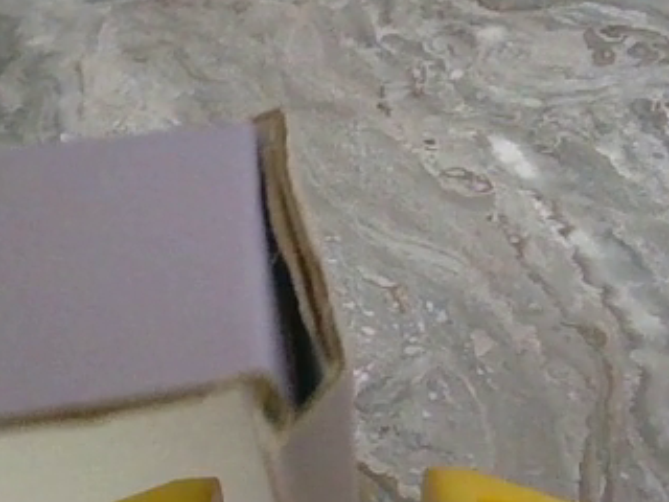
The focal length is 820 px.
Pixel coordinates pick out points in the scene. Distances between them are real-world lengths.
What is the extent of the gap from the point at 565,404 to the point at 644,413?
21 mm

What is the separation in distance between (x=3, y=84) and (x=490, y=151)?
0.238 metres

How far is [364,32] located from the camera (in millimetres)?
420

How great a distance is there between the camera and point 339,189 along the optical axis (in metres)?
0.316

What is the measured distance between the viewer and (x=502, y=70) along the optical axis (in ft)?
1.261

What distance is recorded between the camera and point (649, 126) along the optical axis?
342 millimetres

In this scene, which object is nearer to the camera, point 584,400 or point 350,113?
point 584,400

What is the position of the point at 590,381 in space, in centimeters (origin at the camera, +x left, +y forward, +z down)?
(-7.4, 24.0, 3.8)

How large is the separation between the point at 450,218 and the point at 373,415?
0.309 feet

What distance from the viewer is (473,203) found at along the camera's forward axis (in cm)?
30.6

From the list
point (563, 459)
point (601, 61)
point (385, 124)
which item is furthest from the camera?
point (601, 61)

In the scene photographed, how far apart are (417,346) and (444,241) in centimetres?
5.1

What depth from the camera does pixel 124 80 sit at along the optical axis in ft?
1.280

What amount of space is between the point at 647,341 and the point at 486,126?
0.421ft

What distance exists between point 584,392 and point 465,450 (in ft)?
0.135

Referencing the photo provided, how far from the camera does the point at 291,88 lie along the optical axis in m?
0.378

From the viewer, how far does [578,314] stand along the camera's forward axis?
261 mm

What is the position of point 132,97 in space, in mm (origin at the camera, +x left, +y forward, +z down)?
(95, 377, -72)

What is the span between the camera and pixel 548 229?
0.293 m

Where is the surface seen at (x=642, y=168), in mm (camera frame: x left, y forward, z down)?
(-120, 319, -32)

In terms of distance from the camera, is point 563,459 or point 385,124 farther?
point 385,124

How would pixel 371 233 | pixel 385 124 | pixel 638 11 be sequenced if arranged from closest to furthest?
pixel 371 233, pixel 385 124, pixel 638 11
